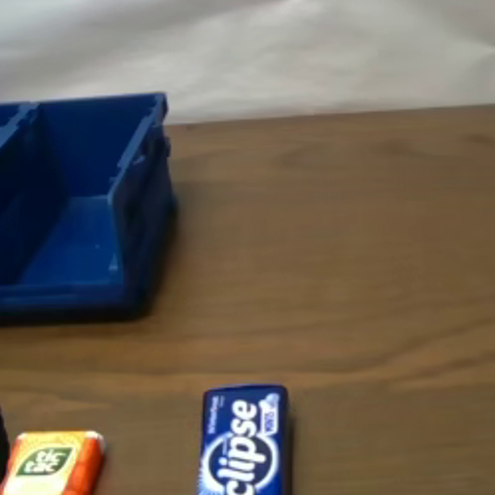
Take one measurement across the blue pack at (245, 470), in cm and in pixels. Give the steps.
True size: about 3.6 cm
Edge pixels: (199, 470), (289, 470)
Size in the image = 289 - 199 = 90 px
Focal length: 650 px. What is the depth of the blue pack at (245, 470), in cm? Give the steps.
Distance from the camera = focal length * true size / size in the image = 650 * 3.6 / 90 = 26.0 cm
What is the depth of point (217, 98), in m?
0.61
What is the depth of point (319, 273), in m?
0.41
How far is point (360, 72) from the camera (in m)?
0.60
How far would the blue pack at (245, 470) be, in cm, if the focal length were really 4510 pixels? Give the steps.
Distance from the camera = focal length * true size / size in the image = 4510 * 3.6 / 90 = 180.4 cm
